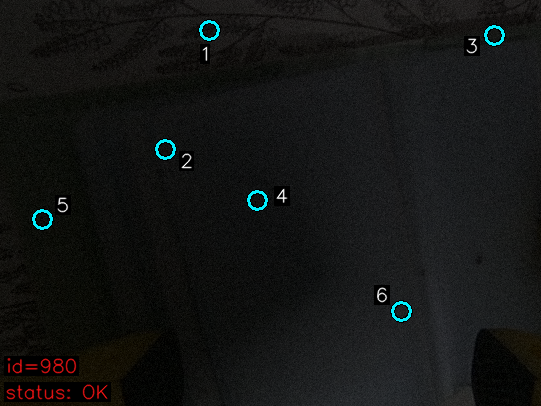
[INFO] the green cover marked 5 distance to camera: 97 millimetres
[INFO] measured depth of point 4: 106 millimetres
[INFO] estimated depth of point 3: 147 millimetres
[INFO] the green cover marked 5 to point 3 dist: 133 millimetres
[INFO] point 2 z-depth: 97 millimetres
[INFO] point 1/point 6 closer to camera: point 1
